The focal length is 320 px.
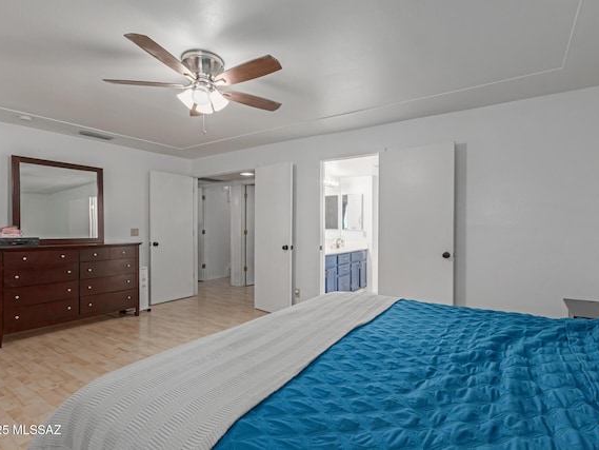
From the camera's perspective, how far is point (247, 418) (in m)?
0.96

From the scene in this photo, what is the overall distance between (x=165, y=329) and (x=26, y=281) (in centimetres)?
152

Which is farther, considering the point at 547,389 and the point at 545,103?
the point at 545,103

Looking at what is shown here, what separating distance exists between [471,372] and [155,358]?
130cm

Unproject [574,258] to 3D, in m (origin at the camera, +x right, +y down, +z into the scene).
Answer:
(2.41, 0.29, 2.75)

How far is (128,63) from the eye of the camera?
235 centimetres

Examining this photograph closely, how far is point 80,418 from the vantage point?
1110 millimetres

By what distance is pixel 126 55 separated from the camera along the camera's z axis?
2226 mm

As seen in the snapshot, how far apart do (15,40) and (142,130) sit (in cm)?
195

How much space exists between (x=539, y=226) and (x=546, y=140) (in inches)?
30.4

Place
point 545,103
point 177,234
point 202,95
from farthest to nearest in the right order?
1. point 177,234
2. point 545,103
3. point 202,95

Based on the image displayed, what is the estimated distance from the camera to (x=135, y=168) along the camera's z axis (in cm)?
502

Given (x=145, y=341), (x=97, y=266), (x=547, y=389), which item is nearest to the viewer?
(x=547, y=389)

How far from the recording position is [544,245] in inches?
113

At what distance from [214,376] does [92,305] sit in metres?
3.68

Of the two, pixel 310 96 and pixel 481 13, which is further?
pixel 310 96

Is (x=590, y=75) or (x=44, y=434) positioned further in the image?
(x=590, y=75)

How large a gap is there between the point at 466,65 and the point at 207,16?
1824mm

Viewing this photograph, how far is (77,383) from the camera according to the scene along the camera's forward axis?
258 cm

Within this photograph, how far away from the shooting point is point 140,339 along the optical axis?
3.53 meters

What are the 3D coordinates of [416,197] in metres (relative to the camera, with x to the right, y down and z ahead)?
(1.27, -0.30, 3.44)

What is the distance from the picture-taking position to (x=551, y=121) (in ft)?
9.26

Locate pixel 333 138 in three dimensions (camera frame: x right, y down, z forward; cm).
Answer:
(44, -112, 415)
